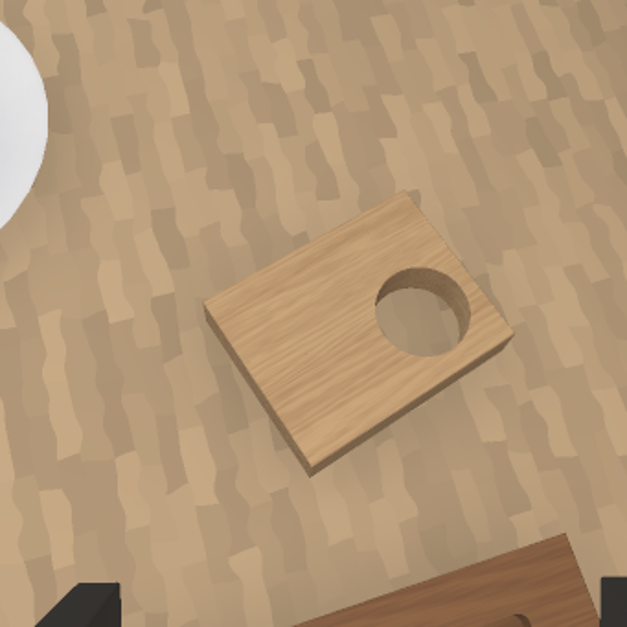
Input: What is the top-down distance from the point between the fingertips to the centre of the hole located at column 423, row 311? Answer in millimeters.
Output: 146
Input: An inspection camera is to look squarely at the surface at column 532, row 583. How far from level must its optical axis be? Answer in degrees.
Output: 90
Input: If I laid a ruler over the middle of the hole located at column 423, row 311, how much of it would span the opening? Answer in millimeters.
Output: 45
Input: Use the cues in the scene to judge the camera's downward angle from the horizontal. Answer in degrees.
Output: 68
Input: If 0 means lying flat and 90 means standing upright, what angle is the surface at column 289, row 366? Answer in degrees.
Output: 0
